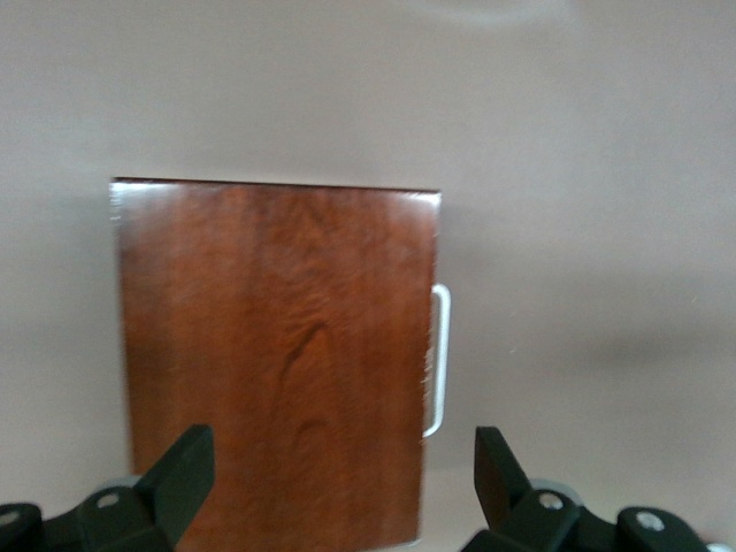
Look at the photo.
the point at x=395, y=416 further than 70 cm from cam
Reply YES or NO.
NO
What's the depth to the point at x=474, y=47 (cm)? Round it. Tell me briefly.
The point at x=474, y=47 lies at roughly 58 cm from the camera.
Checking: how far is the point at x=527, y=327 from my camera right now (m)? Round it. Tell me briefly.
Along the camera's viewing axis, the point at x=527, y=327 is 0.66 m out.
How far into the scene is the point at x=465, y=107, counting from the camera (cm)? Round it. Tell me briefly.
Along the camera's viewing axis, the point at x=465, y=107 is 59 cm out.
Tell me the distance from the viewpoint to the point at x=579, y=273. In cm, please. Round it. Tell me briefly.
The point at x=579, y=273 appears at a camera distance of 66 cm.
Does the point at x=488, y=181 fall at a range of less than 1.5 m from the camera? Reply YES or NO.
YES
